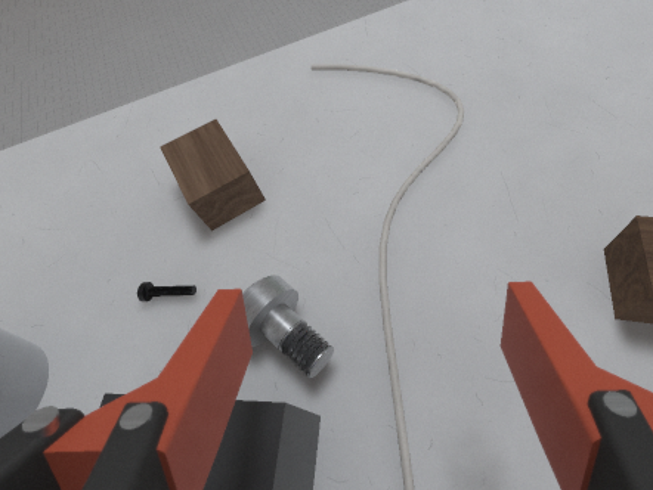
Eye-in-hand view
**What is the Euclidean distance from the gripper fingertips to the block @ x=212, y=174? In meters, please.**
about 0.140 meters

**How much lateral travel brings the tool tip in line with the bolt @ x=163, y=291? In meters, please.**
left 0.103 meters

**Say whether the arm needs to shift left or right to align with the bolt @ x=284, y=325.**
left

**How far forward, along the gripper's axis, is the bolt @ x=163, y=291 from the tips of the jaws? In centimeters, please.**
about 8.3 centimeters

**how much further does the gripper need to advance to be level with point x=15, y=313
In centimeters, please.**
about 8.6 centimeters

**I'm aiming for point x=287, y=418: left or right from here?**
left

